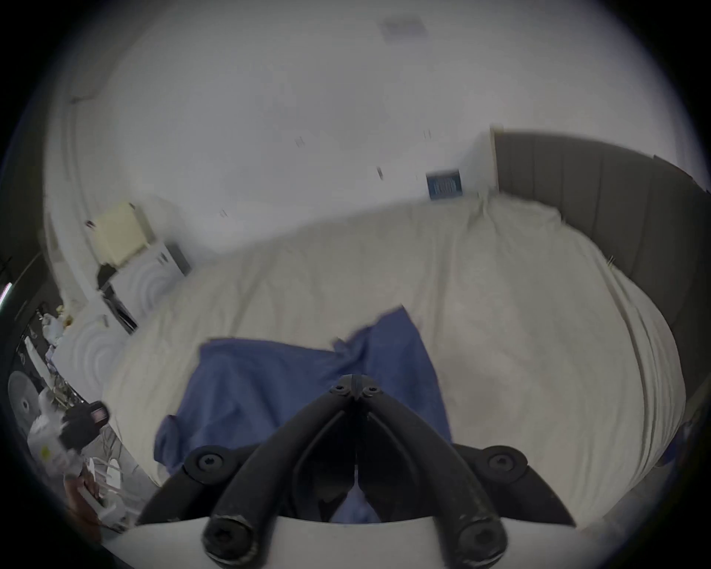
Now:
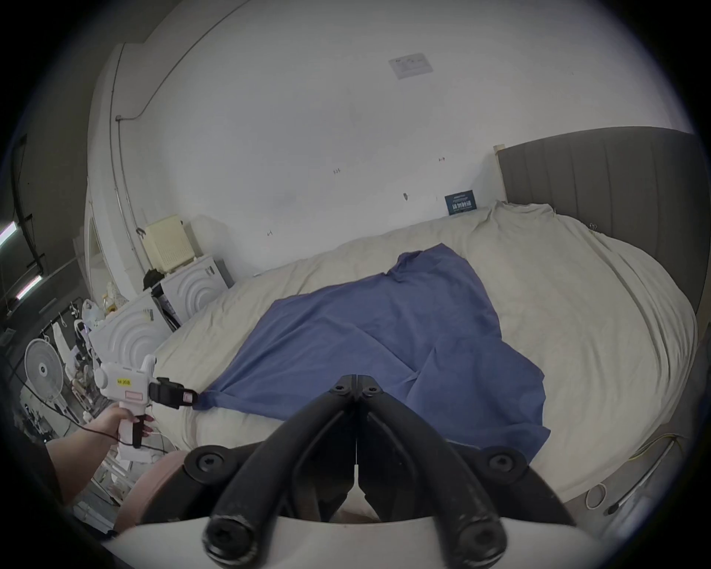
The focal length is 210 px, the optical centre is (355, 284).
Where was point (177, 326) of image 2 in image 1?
[133, 326]
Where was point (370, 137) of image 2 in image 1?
[340, 100]
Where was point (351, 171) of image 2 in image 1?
[315, 140]
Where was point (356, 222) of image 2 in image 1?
[320, 200]
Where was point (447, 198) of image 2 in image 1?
[428, 177]
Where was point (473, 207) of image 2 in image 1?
[459, 190]
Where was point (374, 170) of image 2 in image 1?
[343, 139]
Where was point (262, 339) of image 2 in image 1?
[205, 379]
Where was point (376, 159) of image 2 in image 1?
[347, 127]
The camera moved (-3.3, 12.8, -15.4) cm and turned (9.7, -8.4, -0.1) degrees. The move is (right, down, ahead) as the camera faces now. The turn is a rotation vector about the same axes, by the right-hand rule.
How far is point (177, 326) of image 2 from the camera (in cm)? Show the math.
Match in image 1: (133, 326)
Lens distortion: too large to triangulate
Estimated depth ~ 112.5 cm
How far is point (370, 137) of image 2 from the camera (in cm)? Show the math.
Match in image 1: (340, 100)
Lens distortion: too large to triangulate
Estimated depth ~ 101.3 cm
